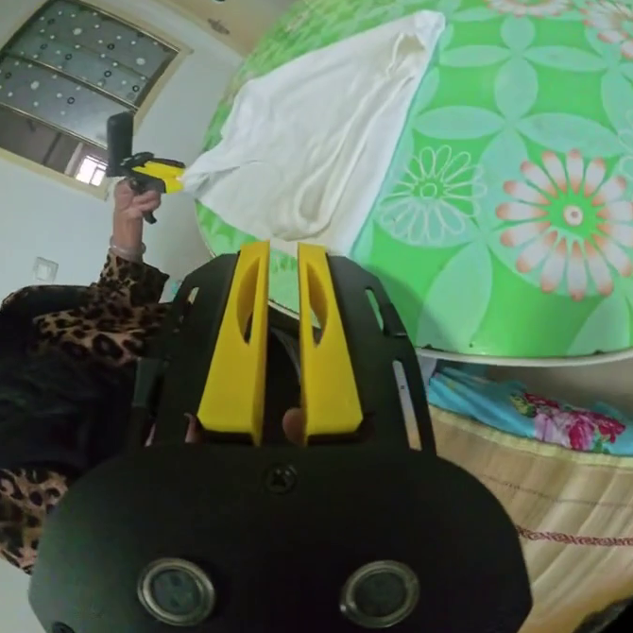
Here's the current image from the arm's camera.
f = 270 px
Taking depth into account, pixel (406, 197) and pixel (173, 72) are 2.181 metres apart.
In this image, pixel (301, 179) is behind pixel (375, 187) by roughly 0.050 metres.
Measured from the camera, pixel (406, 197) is 0.142 metres away.
